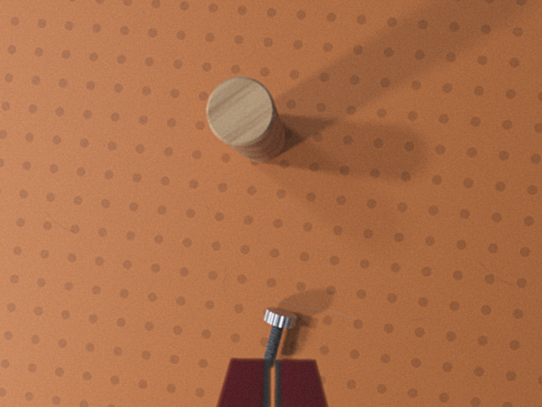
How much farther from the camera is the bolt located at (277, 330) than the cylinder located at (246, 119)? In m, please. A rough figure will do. It's 0.07 metres deeper.
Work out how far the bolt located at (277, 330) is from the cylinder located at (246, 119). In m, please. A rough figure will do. Around 0.14 metres, point to point.
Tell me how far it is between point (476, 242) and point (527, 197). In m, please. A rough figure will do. My estimate is 0.04 metres.
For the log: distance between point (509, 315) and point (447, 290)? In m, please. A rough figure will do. Looks like 0.04 metres.
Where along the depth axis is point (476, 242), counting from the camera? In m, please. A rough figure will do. I'd estimate 0.29 metres.
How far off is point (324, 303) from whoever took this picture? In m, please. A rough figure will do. Somewhere near 0.29 metres.
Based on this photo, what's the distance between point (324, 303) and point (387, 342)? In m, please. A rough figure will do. Estimated: 0.04 metres.
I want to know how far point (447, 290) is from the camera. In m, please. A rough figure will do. Estimated at 0.29 metres.
